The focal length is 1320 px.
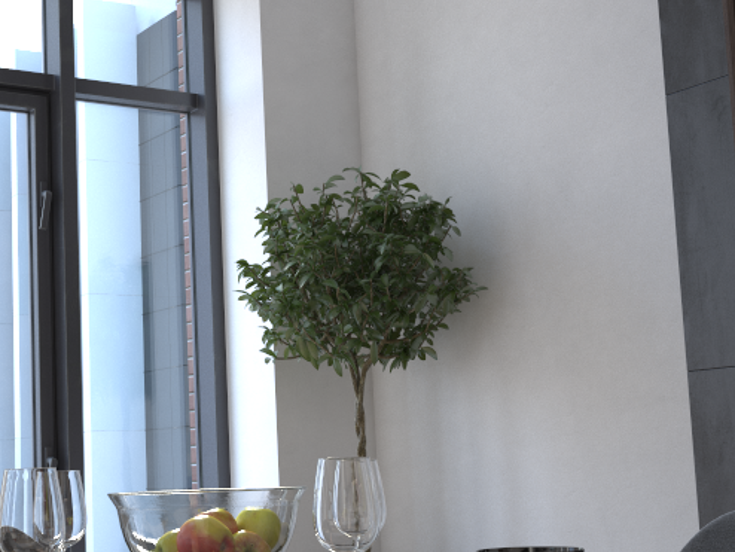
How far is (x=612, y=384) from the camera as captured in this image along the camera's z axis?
163 inches

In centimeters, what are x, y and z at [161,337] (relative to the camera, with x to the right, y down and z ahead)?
(-80, 24, 511)

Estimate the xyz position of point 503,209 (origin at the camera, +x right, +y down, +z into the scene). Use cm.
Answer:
(46, -23, 458)

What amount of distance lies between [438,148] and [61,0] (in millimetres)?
1519

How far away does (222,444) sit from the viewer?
5.06 m

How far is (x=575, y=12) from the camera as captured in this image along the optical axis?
4.36 meters

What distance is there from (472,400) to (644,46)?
1.33 m

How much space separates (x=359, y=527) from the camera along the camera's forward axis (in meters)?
1.59

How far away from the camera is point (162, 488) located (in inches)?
197

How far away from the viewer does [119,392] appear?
4.96 m

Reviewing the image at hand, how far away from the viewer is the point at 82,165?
5009 mm

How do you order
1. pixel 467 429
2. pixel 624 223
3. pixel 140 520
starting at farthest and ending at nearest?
pixel 467 429, pixel 624 223, pixel 140 520

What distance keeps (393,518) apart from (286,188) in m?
1.31

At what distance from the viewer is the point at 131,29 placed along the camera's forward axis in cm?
523

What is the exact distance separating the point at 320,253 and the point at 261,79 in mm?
984

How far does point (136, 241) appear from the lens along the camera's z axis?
5103 mm

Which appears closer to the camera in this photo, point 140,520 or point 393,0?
point 140,520

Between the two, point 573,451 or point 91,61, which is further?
point 91,61

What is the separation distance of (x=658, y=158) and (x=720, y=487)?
3.56 ft

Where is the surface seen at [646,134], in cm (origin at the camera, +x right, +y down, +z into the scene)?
(83, -42, 410)

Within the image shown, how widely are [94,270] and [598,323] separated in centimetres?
192

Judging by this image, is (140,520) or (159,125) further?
(159,125)

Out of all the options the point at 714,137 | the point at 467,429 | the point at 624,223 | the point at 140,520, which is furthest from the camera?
the point at 467,429
